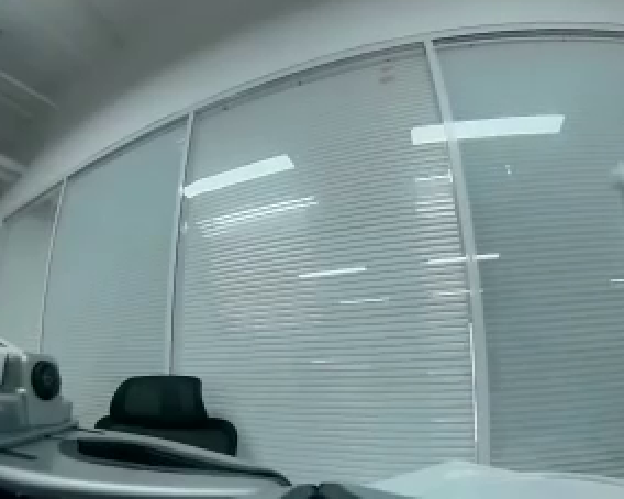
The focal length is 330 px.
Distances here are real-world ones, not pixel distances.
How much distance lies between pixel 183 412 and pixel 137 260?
2.271ft

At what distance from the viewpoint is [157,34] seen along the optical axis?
190.3cm

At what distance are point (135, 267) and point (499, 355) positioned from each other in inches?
53.74

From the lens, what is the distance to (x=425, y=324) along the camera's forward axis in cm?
88.5

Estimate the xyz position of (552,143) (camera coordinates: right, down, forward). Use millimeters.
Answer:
(753, -369, 934)

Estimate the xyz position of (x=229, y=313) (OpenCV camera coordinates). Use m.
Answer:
(-0.282, 0.211, 1.102)

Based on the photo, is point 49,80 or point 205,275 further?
point 49,80

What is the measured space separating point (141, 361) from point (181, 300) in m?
0.285

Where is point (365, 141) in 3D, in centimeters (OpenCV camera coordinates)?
(18.1, -37.3, 114.6)

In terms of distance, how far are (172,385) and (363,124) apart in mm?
1087

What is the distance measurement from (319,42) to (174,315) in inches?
49.34

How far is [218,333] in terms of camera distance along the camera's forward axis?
3.587 feet

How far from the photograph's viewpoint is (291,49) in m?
1.407

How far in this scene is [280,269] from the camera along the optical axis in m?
1.090

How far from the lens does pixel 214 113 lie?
1.468 meters

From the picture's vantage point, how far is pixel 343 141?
1.174 metres

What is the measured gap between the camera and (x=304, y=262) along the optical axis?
42.04 inches

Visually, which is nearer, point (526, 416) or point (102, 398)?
point (526, 416)

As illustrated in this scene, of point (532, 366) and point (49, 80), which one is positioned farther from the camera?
point (49, 80)

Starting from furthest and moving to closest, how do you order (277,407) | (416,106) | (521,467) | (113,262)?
1. (113,262)
2. (416,106)
3. (277,407)
4. (521,467)

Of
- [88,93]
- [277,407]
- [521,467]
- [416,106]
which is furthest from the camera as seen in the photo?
[88,93]

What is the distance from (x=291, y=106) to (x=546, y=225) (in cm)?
99.9

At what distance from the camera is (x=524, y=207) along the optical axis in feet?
2.965
